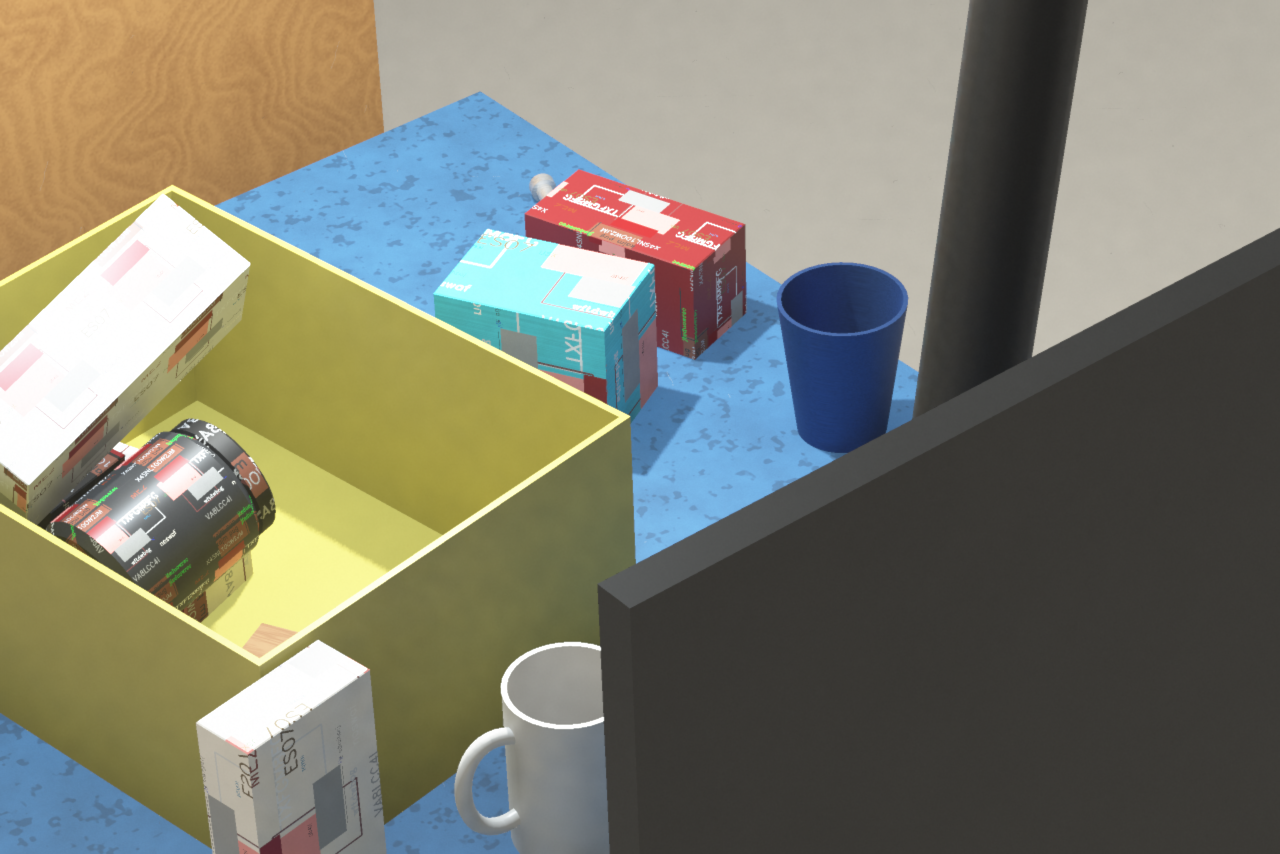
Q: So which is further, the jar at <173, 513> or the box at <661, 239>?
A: the box
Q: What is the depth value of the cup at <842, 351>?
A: 7.9 feet
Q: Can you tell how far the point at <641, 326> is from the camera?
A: 8.2 feet
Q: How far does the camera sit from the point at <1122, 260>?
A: 14.3 feet
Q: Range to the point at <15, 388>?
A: 7.2 feet
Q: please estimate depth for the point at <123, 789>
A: 7.3 feet
